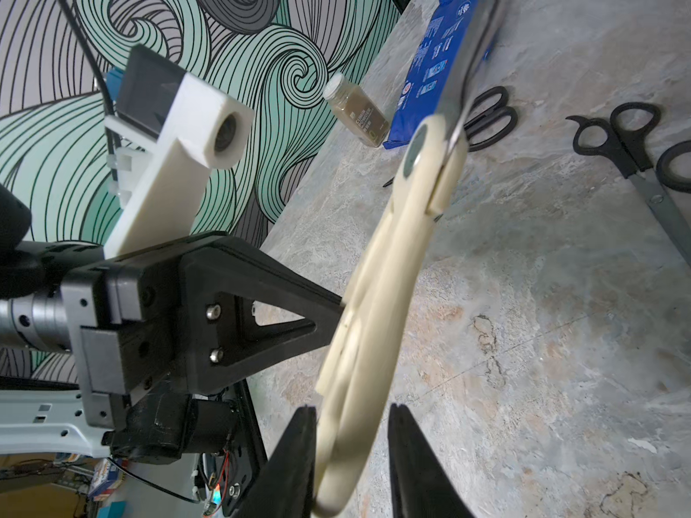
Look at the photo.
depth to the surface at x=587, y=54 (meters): 0.262
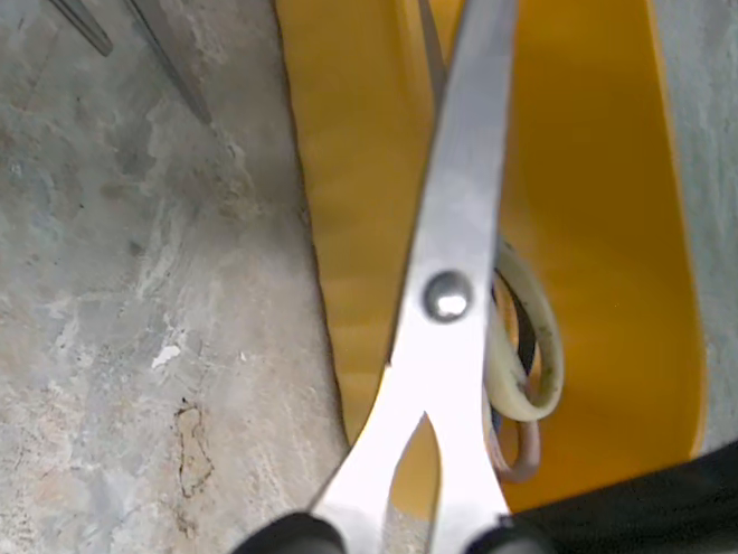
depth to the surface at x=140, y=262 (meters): 0.224
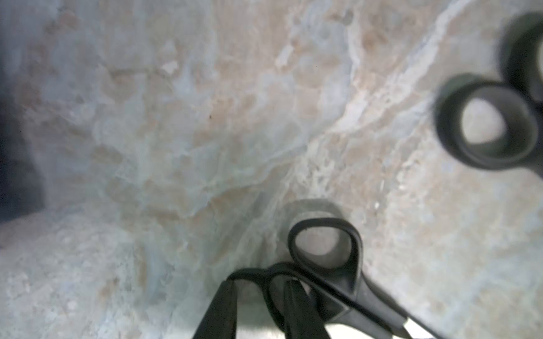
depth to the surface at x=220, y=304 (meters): 0.077
